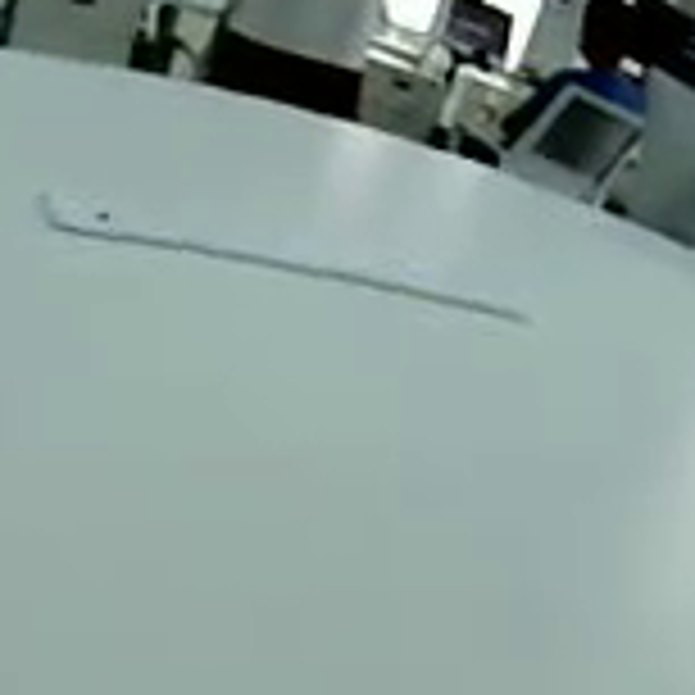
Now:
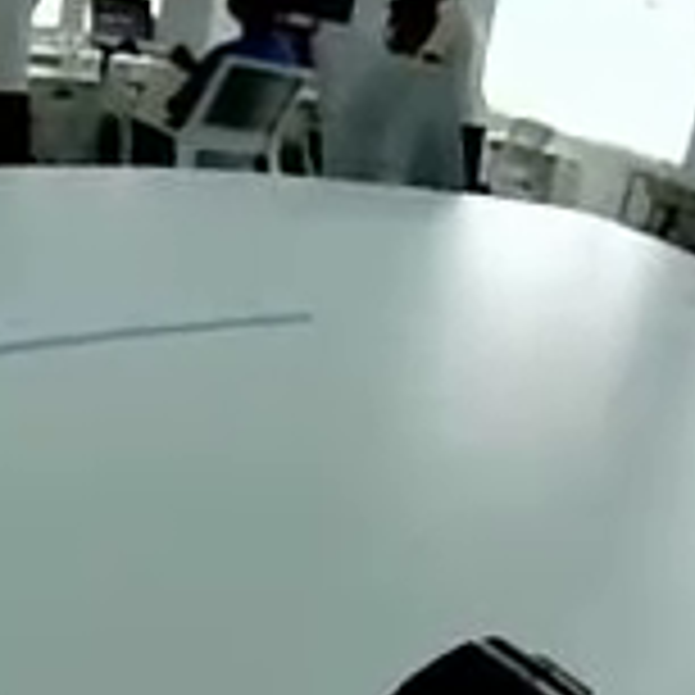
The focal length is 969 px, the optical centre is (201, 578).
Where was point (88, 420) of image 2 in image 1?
[151, 332]
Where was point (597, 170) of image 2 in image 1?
out of view
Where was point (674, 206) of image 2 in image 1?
out of view
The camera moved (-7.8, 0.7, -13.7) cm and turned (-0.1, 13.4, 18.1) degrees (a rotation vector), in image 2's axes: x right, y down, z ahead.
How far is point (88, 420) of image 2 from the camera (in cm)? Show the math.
In image 1: (151, 332)
Lens distortion: small
With the camera's turn undone = (151, 332) rotated by (0.1, -13.4, -18.1) degrees = (-159, 384)
Disparity in x = -159 - 88 = -247 px
Pixels from centre = -159 - 201 = -360 px
Depth = (focal length × move right - pixels from centre × move ahead) / disparity = (969 × (-7.8) - (-360) × (-13.7)) / (-247) = (-7558.2 - 4932) / (-247) = -12490.2 / (-247) = 50.6 cm
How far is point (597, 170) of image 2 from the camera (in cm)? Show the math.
In image 1: out of view, so can't triangulate
Depth ≈ 525.0 cm
